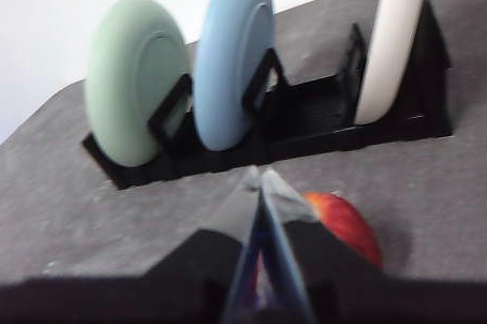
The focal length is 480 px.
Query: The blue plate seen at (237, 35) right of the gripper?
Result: No.
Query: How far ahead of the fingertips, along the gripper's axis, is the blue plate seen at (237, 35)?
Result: Estimated 29.5 cm.
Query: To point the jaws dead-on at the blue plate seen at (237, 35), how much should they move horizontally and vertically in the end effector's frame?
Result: The gripper should go 2.0 cm to the left and 3.6 cm down.
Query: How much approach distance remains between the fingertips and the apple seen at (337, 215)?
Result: 14.1 cm or so.
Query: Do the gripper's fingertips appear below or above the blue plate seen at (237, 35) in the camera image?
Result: The gripper's fingertips appear below the blue plate seen at (237, 35) in the camera image.
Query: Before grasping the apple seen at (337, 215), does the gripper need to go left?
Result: No.
